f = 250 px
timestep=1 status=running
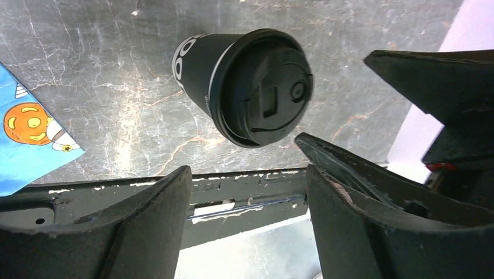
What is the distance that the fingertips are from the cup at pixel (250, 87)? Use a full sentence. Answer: The distance separating the cup at pixel (250, 87) from the fingertips is 5 cm.
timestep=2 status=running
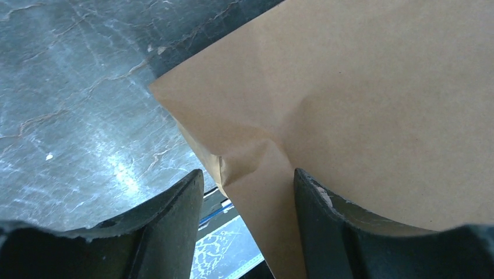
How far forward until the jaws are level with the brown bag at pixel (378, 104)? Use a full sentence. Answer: Depth-wise, along the approach, the brown bag at pixel (378, 104) lies in front of the fingers by 4 cm.
